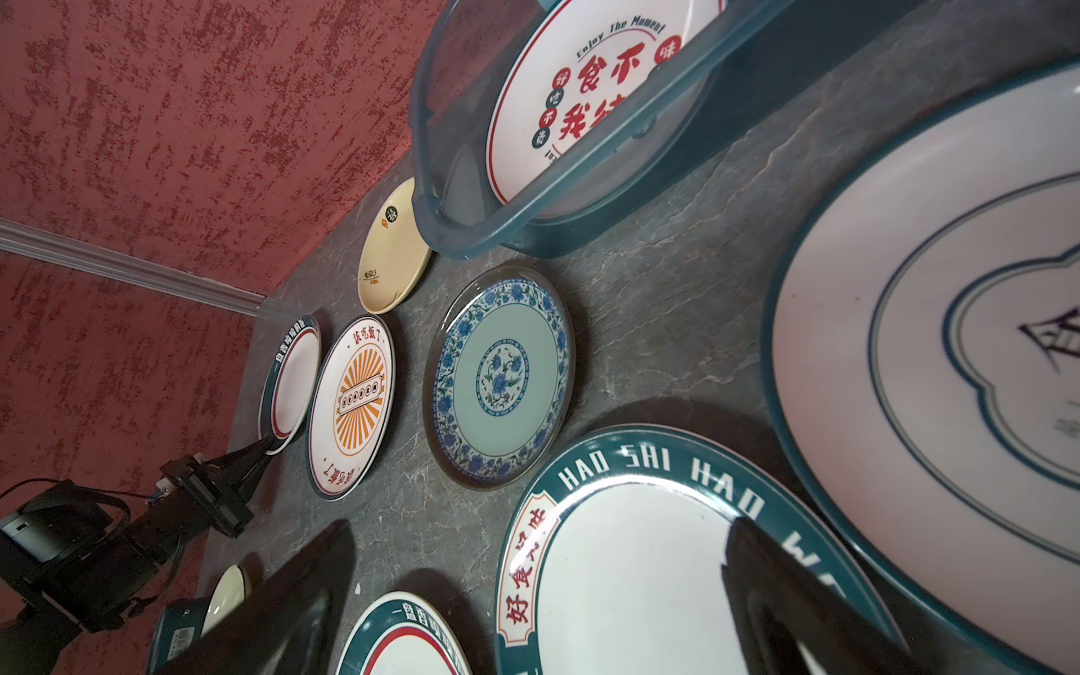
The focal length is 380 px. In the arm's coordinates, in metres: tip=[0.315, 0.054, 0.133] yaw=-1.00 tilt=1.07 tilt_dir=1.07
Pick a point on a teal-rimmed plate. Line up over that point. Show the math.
Teal-rimmed plate: at (613, 596)
Where the gripper would land: (691, 524)
Offset right in the picture ≈ -0.045 m
Offset up in the picture ≈ -0.032 m
Picture right, in the arm's axes = (cos(yaw), sin(yaw)) = (cos(-1.00), sin(-1.00)) = (0.540, -0.841)
Picture up, in the arm's axes = (-sin(yaw), cos(yaw)) = (0.841, 0.540)
Move = offset right × picture right + offset up × picture up = -0.045 × (0.540, -0.841) + (-0.032) × (0.841, 0.540) = (-0.051, 0.021) m
Target = tip + move = (0.315, 0.054) + (-0.051, 0.021) = (0.264, 0.075) m
Distance to move = √((-0.051)² + 0.021²) = 0.055 m
Lined up already (within 0.02 m)? 0.055 ≥ 0.02, so no
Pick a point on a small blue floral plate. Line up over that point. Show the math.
Small blue floral plate: at (500, 357)
Where the gripper would land: (691, 524)
Offset right in the picture ≈ -0.126 m
Offset up in the picture ≈ 0.104 m
Picture right, in the arm's axes = (cos(yaw), sin(yaw)) = (cos(-1.00), sin(-1.00)) = (0.540, -0.841)
Picture up, in the arm's axes = (-sin(yaw), cos(yaw)) = (0.841, 0.540)
Move = offset right × picture right + offset up × picture up = -0.126 × (0.540, -0.841) + 0.104 × (0.841, 0.540) = (0.019, 0.162) m
Target = tip + move = (0.315, 0.054) + (0.019, 0.162) = (0.334, 0.216) m
Distance to move = √(0.019² + 0.162²) = 0.163 m
Lined up already (within 0.02 m)? 0.163 ≥ 0.02, so no
